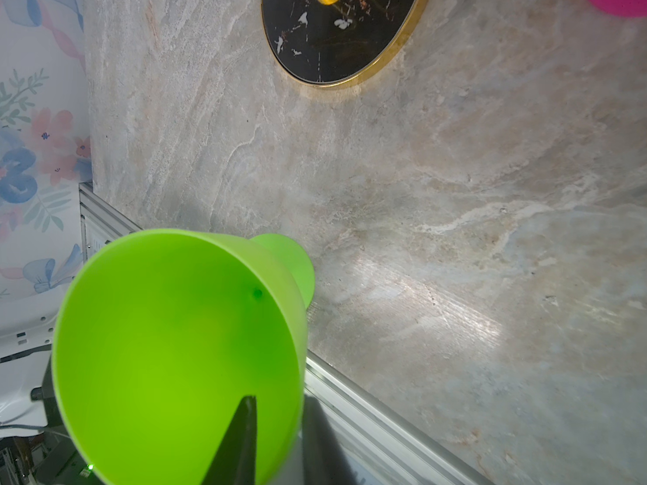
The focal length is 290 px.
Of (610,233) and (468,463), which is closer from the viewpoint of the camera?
(610,233)

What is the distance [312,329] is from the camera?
1.232ft

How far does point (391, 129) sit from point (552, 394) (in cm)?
24.9

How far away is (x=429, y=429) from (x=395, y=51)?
1.150 ft

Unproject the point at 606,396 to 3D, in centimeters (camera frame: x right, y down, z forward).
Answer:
(21.1, 11.0, 26.1)

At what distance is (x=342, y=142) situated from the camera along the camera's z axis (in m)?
0.304

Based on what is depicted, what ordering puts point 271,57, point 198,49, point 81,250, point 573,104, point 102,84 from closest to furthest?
point 573,104 → point 271,57 → point 198,49 → point 102,84 → point 81,250

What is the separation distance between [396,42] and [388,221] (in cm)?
14.4

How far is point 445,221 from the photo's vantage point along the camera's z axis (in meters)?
0.280

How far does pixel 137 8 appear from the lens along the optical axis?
386 millimetres

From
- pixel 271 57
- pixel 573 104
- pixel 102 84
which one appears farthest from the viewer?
pixel 102 84

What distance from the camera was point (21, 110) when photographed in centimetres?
45.1

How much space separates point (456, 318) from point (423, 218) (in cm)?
9.3

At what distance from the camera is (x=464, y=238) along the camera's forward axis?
0.277 metres

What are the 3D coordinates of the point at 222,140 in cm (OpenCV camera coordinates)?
(-13.4, -12.5, 37.1)

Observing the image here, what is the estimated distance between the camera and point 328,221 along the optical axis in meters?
0.330

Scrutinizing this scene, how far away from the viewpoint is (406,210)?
0.293 m

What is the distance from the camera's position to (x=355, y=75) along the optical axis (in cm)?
26.4

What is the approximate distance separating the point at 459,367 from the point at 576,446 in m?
0.094

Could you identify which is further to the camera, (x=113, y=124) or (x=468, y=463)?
(x=113, y=124)

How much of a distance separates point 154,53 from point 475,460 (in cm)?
60.8

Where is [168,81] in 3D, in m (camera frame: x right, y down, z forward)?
(-0.223, -0.216, 0.392)

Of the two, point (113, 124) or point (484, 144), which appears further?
point (113, 124)
